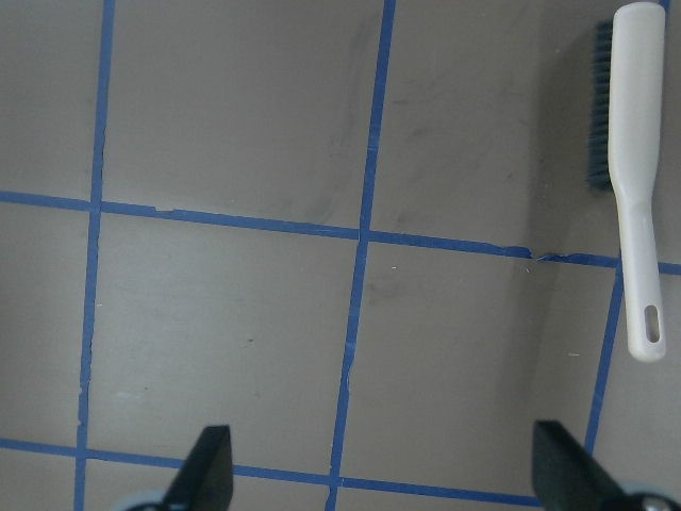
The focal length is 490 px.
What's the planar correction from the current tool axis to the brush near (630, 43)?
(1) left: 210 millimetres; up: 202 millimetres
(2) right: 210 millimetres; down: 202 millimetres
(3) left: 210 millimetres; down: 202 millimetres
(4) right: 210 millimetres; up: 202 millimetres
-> (4) right: 210 millimetres; up: 202 millimetres
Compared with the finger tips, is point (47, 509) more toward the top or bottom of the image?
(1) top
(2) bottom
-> (2) bottom
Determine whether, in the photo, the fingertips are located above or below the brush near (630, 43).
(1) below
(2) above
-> (1) below
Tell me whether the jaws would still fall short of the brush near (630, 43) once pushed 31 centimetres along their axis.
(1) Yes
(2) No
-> (2) No
